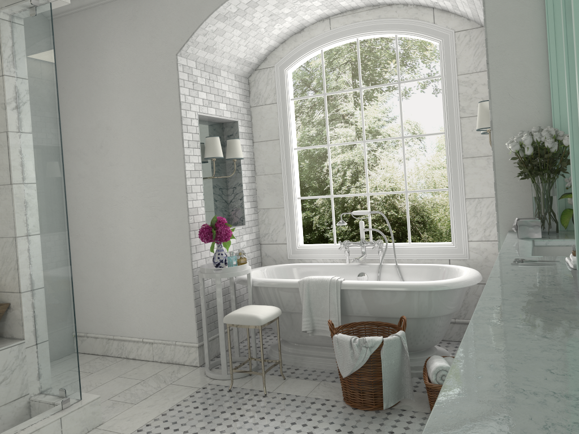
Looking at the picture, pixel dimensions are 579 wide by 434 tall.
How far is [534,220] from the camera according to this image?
281 centimetres

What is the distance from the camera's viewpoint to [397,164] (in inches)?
390

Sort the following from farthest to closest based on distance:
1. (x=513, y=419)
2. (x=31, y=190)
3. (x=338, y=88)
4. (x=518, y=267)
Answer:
(x=338, y=88) → (x=31, y=190) → (x=518, y=267) → (x=513, y=419)

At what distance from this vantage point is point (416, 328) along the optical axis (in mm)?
3826

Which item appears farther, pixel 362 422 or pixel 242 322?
pixel 242 322

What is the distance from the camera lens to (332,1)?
464 cm

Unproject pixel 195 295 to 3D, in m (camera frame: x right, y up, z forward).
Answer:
(-0.82, -0.88, 4.41)

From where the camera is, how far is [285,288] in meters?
4.18

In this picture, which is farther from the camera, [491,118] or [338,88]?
[338,88]

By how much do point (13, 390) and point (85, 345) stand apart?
215cm

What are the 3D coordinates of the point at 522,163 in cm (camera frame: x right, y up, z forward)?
(138, 19, 296)

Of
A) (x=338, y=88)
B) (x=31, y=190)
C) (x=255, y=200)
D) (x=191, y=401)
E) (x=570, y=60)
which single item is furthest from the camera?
(x=338, y=88)

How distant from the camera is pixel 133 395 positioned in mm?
3884

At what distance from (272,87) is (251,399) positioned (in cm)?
313

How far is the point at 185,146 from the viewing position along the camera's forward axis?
14.4 ft

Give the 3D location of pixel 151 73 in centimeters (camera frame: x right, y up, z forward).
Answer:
(-124, 110, 450)

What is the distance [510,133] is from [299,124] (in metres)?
7.74

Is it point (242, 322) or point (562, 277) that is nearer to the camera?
point (562, 277)

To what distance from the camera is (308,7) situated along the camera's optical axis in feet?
15.3

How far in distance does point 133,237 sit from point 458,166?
121 inches

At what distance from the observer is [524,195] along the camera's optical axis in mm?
3213

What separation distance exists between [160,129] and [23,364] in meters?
2.23

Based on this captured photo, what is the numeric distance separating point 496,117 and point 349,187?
710cm
